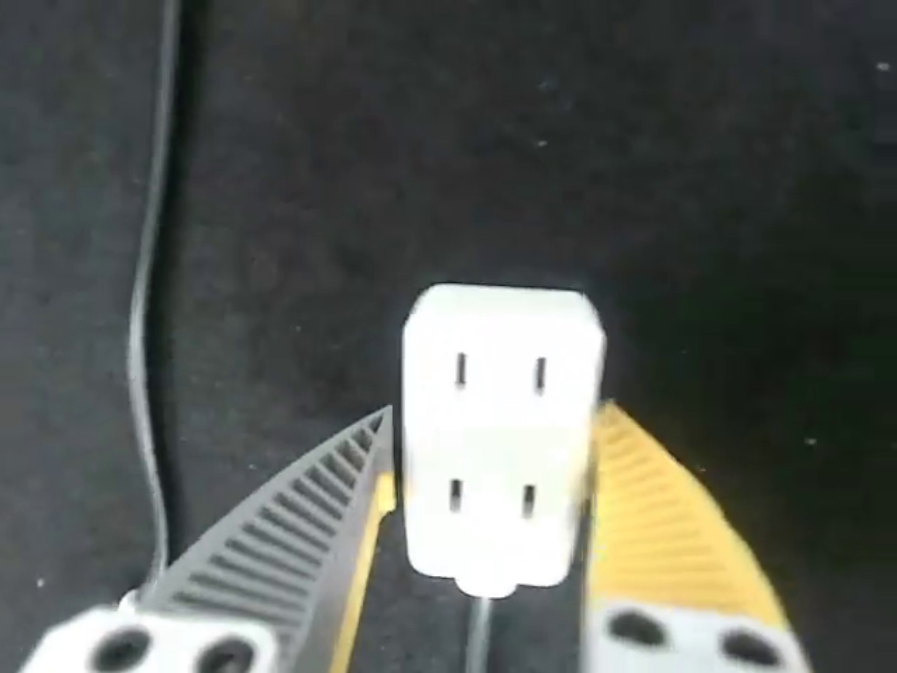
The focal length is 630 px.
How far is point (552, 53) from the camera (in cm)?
13.3
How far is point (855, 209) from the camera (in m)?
0.131
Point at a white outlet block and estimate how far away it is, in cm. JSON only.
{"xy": [503, 352], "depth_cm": 11.3}
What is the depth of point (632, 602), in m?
0.078
